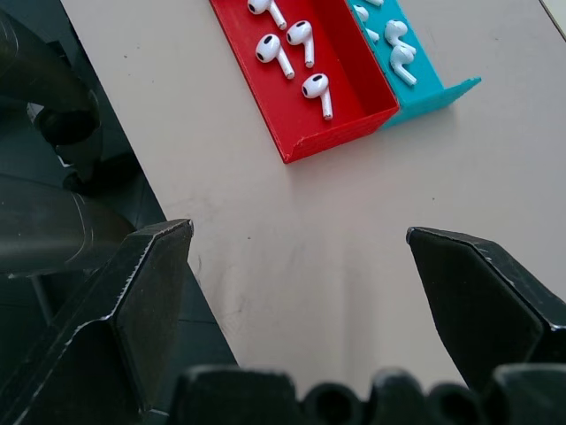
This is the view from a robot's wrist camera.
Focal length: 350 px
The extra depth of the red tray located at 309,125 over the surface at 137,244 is 15.4 cm.
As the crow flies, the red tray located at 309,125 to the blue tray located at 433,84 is 10.7 cm.
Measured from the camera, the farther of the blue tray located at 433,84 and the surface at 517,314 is the blue tray located at 433,84.
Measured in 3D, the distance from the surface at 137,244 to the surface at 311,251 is 14.6 cm.
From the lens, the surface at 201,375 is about 4.8 cm away.
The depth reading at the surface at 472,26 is 29.3 cm.
